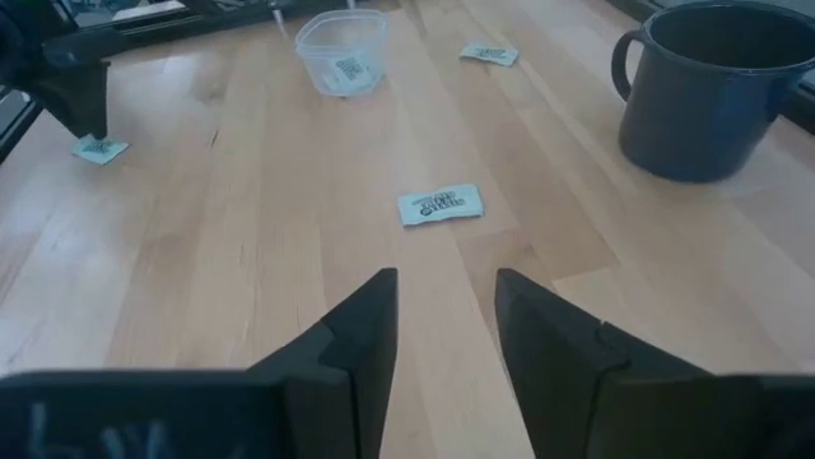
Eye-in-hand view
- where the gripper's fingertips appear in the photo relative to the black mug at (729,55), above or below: Below
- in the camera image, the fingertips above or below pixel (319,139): Below
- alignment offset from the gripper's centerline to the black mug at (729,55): Right 0.228 m, up 0.070 m
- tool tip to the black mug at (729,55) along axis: 0.235 m
